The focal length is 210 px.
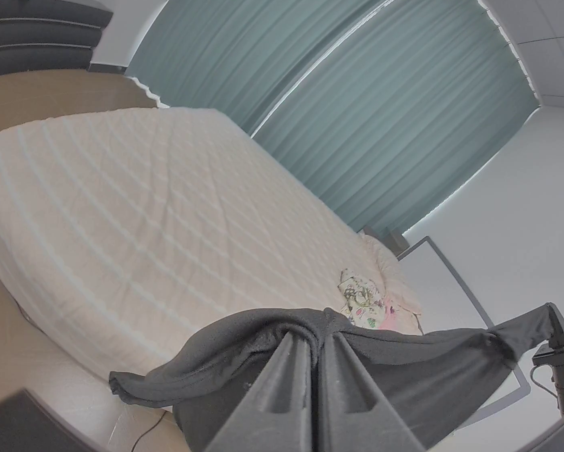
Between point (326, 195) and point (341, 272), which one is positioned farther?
point (326, 195)

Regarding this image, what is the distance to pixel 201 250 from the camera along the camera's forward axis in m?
0.532

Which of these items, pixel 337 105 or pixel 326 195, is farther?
pixel 326 195

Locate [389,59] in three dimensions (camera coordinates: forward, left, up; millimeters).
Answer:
(1273, -835, 1380)

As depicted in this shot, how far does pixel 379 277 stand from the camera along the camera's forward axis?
4.158ft

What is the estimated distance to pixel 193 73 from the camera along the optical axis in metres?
1.587

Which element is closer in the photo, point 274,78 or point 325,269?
point 325,269

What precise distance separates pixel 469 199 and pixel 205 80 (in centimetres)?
263.7

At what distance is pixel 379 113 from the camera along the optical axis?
151.2 centimetres

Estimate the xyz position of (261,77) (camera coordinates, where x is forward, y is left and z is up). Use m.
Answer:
(1.533, 0.206, 1.233)

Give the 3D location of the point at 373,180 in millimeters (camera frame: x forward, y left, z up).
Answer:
(1804, -845, 429)

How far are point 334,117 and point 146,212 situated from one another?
1619 millimetres

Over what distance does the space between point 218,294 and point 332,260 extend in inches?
26.60

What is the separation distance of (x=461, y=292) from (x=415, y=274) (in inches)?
17.80

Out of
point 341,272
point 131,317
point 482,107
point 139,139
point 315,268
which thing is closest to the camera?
point 131,317

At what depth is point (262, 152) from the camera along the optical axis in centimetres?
143.0

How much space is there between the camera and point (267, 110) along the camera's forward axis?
1.653 meters

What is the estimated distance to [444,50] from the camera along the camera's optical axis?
3.631 feet

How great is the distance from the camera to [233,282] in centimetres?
53.5

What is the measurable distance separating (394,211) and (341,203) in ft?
1.867

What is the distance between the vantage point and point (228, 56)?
4.869 feet

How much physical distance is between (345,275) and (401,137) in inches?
55.69

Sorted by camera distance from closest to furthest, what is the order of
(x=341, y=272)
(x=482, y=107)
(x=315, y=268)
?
(x=315, y=268)
(x=341, y=272)
(x=482, y=107)
